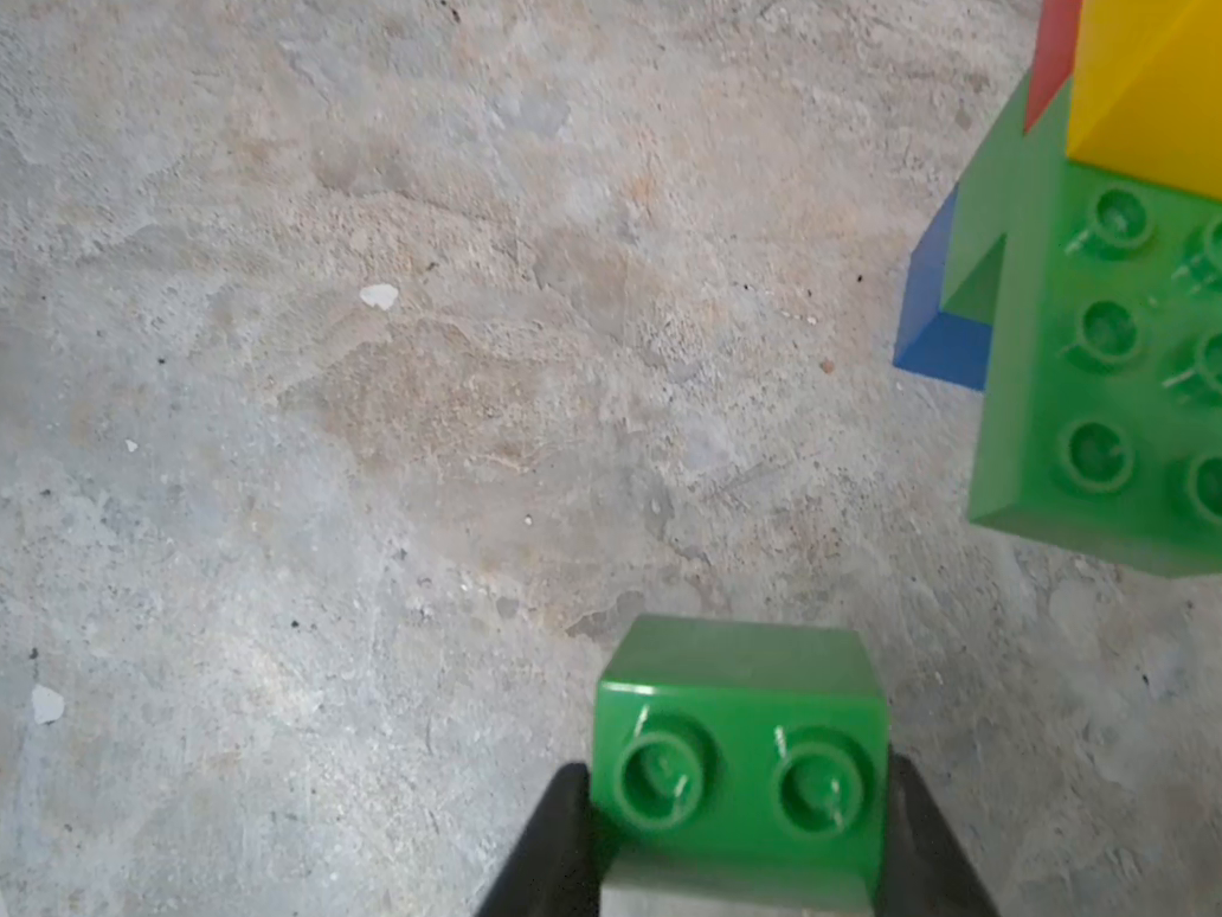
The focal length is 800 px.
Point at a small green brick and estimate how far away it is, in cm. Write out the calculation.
Position in the image: (743, 716)
Edges: (593, 750), (884, 773)
Apparent span = sqrt((884 - 593)^2 + (773 - 750)^2) = 292 px
Real span: about 3.2 cm
Depth = focal length * real span / apparent span = 800 * 3.2 / 292 = 8.8 cm
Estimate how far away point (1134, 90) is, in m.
0.100
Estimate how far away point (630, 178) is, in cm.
22.6
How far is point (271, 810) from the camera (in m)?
0.175
